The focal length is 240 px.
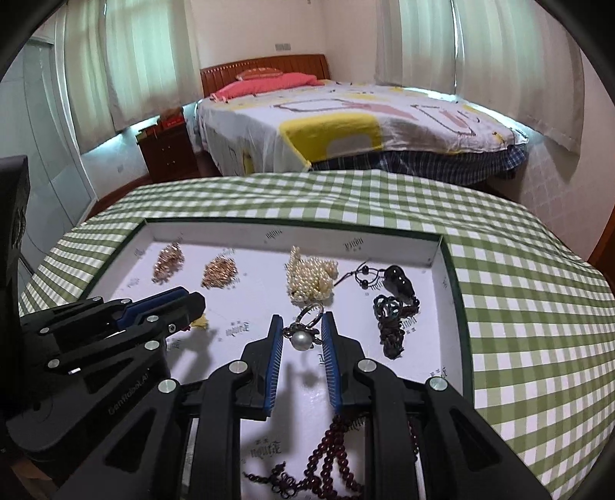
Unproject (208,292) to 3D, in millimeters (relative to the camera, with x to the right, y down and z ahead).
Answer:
(-81, 25, 196)

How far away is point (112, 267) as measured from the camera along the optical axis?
0.668ft

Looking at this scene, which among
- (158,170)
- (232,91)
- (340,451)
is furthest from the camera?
(158,170)

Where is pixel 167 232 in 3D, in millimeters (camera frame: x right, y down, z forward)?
(-161, -38, 250)

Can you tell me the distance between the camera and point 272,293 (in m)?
0.190

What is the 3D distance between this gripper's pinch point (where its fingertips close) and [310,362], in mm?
33

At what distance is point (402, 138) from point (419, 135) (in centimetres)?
7.0

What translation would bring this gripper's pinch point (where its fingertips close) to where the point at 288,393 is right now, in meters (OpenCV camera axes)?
(-0.009, 0.045, 0.003)

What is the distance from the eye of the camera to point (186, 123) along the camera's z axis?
1.705m

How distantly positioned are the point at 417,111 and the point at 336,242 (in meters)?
0.710

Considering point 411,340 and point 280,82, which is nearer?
point 411,340

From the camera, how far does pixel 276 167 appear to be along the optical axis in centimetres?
40.7

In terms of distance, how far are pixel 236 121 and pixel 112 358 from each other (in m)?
0.686

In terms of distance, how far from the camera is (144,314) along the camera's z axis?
0.110 meters

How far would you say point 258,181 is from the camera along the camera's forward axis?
14.27 inches

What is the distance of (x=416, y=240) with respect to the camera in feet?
0.586

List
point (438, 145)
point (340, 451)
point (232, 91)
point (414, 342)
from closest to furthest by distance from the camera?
1. point (340, 451)
2. point (414, 342)
3. point (438, 145)
4. point (232, 91)

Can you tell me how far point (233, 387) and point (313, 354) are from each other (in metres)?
0.091

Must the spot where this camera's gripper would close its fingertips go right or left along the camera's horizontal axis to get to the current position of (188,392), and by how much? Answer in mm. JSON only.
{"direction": "left", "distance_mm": 41}

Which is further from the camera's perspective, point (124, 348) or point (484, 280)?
point (484, 280)

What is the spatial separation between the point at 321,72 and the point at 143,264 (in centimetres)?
278.4

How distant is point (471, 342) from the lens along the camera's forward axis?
0.451 feet

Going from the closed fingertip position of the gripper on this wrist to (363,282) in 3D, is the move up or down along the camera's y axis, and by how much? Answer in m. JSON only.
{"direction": "up", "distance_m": 0.022}

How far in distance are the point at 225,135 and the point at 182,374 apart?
82.1cm

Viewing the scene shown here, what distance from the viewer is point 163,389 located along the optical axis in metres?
0.061

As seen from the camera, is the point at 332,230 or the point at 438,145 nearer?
the point at 332,230

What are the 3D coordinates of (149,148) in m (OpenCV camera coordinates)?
(-1.272, -0.970, 1.501)
